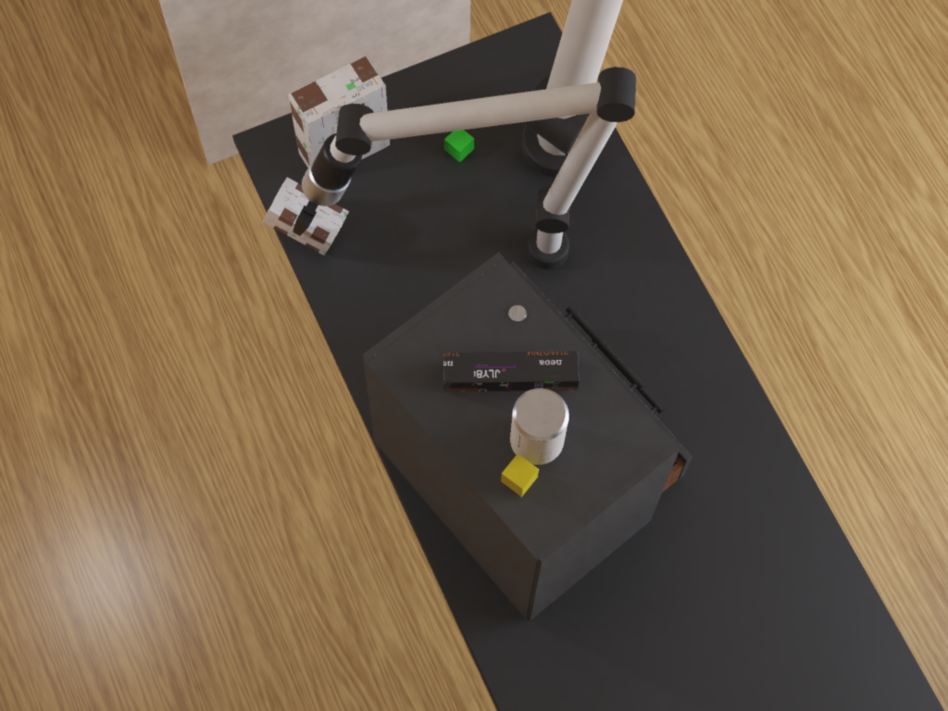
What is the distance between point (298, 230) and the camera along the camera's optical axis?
259.1 centimetres

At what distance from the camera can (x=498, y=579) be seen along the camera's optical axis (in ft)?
8.11

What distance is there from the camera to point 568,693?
8.050 ft

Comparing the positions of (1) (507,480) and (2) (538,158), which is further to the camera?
(2) (538,158)

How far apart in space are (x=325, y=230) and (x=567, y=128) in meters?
0.43

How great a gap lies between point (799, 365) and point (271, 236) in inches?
46.06

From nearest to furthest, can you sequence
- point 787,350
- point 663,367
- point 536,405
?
point 536,405 < point 663,367 < point 787,350

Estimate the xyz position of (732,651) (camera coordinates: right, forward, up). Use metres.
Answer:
(0.399, 2.481, -0.456)

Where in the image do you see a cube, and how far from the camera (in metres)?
[459, 144], 2.765 metres

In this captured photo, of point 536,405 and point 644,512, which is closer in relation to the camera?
point 536,405

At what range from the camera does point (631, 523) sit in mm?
2445

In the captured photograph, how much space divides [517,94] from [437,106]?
0.12 meters

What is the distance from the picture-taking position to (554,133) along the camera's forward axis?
2.67 metres

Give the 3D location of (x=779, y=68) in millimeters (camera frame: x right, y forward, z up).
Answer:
(701, 3683, 658)

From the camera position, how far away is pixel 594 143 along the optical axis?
2.34 meters

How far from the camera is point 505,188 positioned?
109.29 inches

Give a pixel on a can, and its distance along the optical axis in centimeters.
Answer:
[539,426], 211.6 centimeters

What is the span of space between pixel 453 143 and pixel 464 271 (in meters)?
0.23

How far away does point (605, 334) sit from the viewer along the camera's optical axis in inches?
105.35
